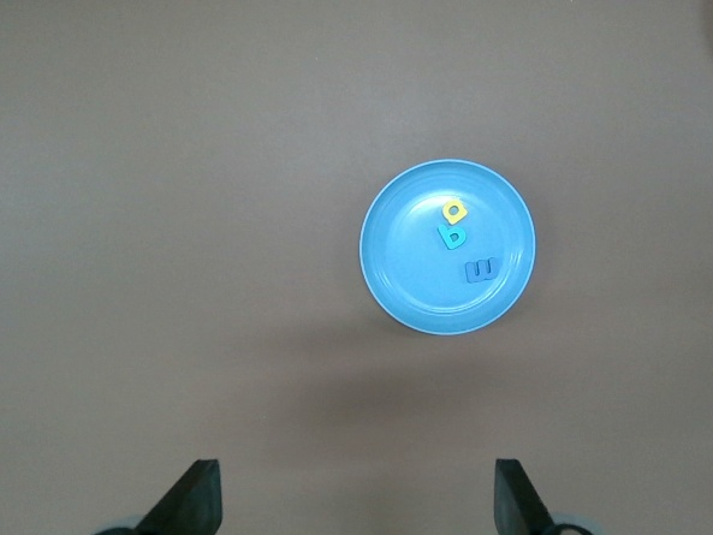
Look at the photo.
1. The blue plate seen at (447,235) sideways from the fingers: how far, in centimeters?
right by 7.7
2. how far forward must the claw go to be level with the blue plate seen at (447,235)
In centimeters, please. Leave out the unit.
37.9
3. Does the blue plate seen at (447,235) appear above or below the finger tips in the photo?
above
